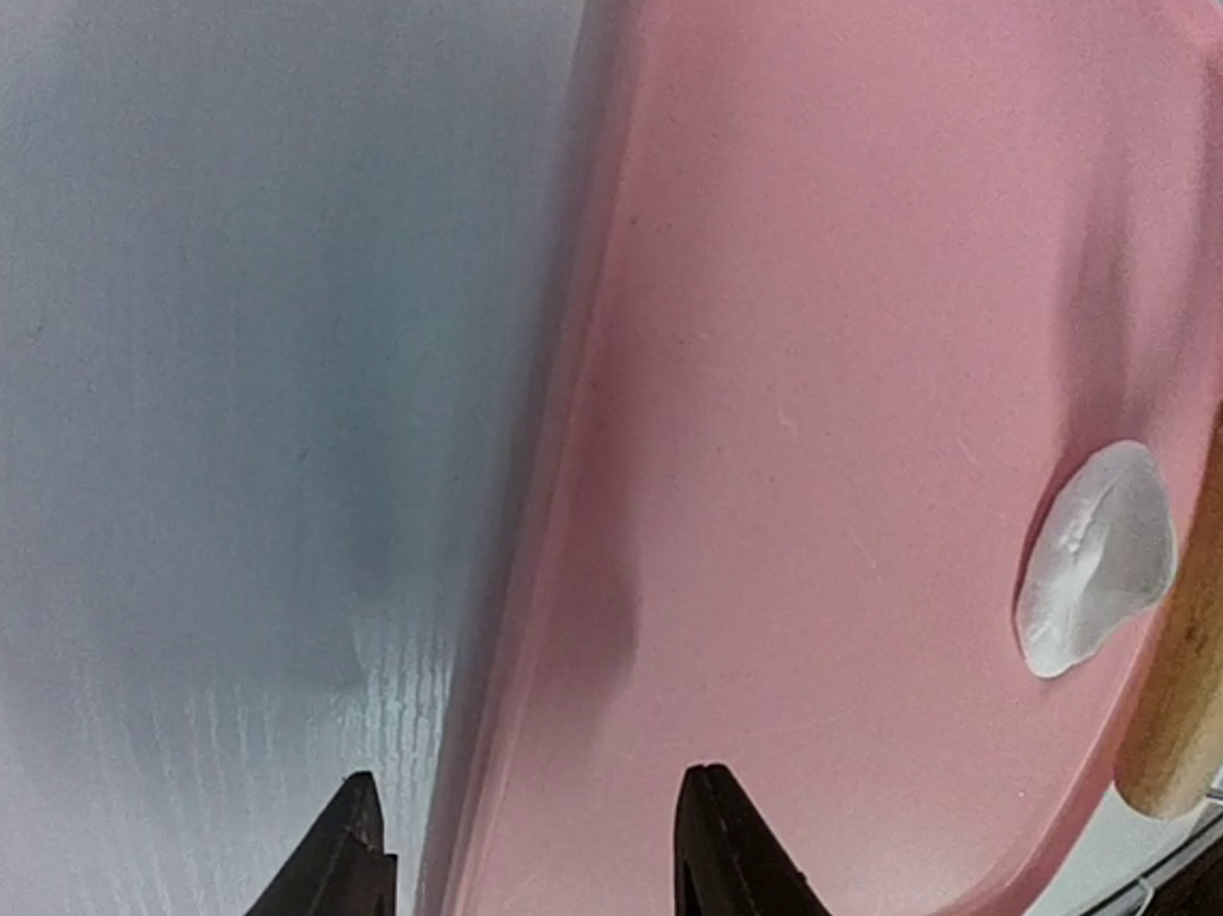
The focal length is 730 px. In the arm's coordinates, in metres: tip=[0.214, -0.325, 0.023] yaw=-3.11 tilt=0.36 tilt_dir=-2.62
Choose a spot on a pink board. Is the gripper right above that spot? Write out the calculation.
Pink board: pixel (914, 214)
Going straight down, the gripper lands at: (496, 710)
Error right in the image ≈ 0.077 m
Error up in the image ≈ 0.082 m
Image right, in the arm's axes = (cos(yaw), sin(yaw)) = (cos(-3.11), sin(-3.11)) = (-1.000, -0.032)
Image up, in the arm's axes = (-sin(yaw), cos(yaw)) = (0.032, -1.000)
Move = error right × image right + error up × image up = 0.077 × (-1.000, -0.032) + 0.082 × (0.032, -1.000) = (-0.074, -0.084) m
Goal = tip + move = (0.214, -0.325) + (-0.074, -0.084) = (0.140, -0.409) m
Length of the move = √((-0.074)² + (-0.084)²) = 0.112 m
Lined up (within 0.02 m)? 0.112 ≥ 0.02, so no
